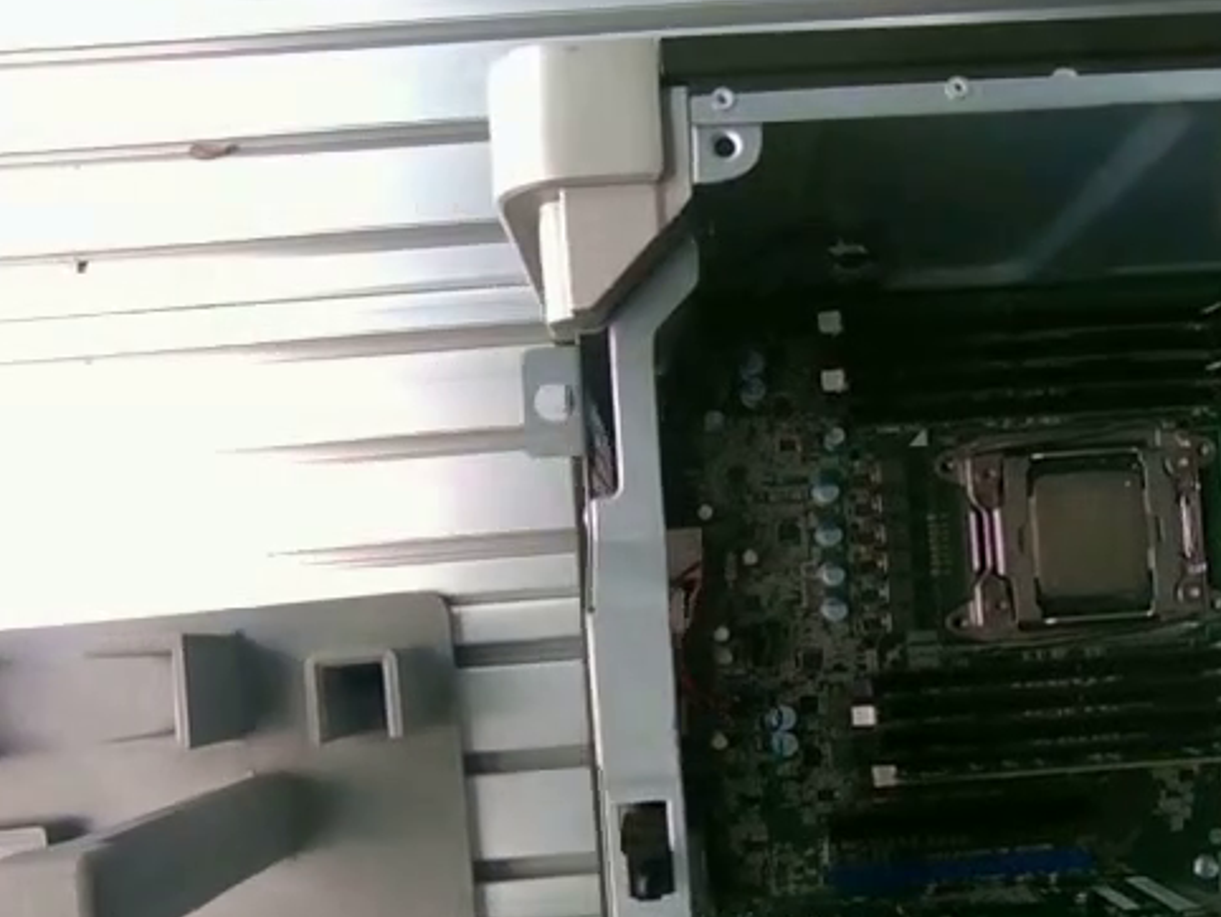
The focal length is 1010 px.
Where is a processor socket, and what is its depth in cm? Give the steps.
Location: (1082, 515)
Opposite edges: (968, 540), (1203, 524)
Apparent size = √((1203 − 968)² + (540 − 524)²) = 236 px
Physical size ≈ 8.5 cm
Depth = focal length × physical size ÷ apparent size = 1010 × 8.5 ÷ 236 = 36.4 cm
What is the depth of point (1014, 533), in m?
0.352
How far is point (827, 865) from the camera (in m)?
0.352
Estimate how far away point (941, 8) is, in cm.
38.1
